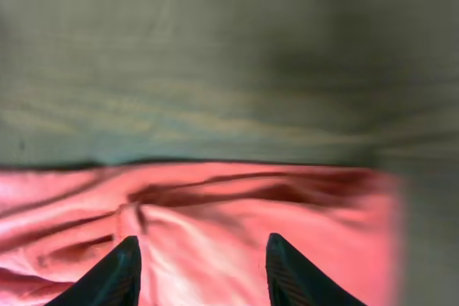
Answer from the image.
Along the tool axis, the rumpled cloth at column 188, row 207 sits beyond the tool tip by 12.7 cm.
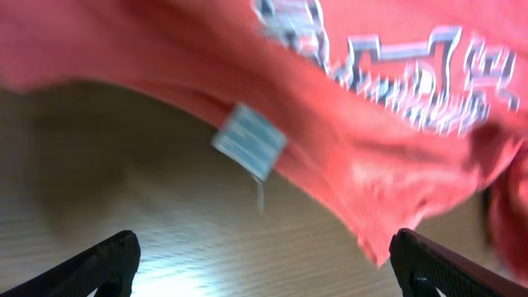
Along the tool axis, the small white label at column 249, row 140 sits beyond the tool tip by 6.5 cm.
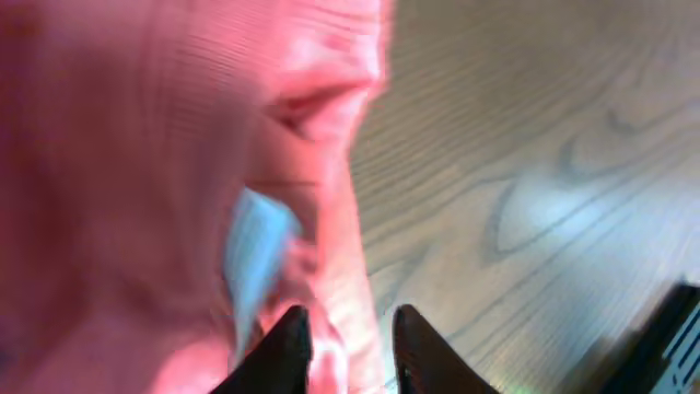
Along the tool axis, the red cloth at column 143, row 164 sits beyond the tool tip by 6.4 cm.
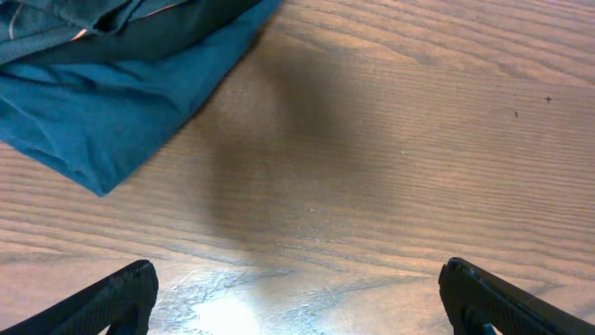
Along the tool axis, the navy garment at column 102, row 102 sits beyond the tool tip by 10.3 cm.
